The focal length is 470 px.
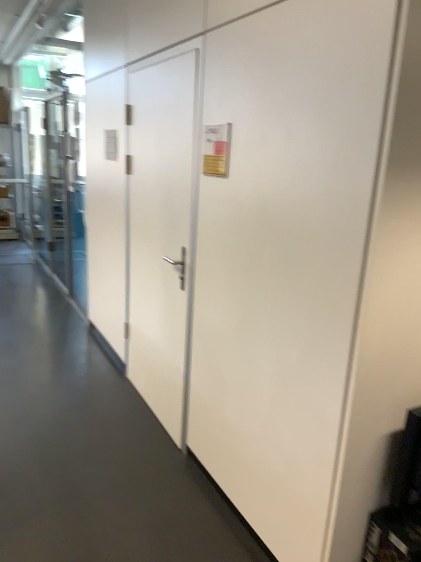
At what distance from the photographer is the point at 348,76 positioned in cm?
133

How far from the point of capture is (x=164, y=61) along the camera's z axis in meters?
2.47

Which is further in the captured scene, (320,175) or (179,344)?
(179,344)

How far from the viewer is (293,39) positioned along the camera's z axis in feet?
4.92

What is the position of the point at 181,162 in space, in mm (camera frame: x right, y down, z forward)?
(-144, -586, 2451)

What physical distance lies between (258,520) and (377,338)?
1007mm

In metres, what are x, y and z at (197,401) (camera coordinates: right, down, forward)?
(-0.06, 0.65, 2.39)

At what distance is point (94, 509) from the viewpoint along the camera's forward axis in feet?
6.96

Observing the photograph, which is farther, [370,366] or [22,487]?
[22,487]

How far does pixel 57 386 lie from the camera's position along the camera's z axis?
317cm

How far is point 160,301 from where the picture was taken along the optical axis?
8.85 feet

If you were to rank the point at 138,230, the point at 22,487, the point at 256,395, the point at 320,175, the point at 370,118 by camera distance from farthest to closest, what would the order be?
the point at 138,230 > the point at 22,487 > the point at 256,395 > the point at 320,175 > the point at 370,118

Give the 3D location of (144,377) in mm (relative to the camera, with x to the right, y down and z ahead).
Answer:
(-420, 664, 3033)

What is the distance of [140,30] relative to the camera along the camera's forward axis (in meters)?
2.52

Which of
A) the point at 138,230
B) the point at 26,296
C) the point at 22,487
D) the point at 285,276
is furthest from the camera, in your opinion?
the point at 26,296

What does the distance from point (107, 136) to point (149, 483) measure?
101 inches

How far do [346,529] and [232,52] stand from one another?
6.05 feet

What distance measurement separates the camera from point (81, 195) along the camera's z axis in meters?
3.77

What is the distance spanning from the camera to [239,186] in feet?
6.25

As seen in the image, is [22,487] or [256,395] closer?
[256,395]

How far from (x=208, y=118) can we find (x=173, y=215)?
1.91 ft

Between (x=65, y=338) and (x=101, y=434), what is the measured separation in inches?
58.5

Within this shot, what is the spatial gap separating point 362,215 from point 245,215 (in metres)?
0.64
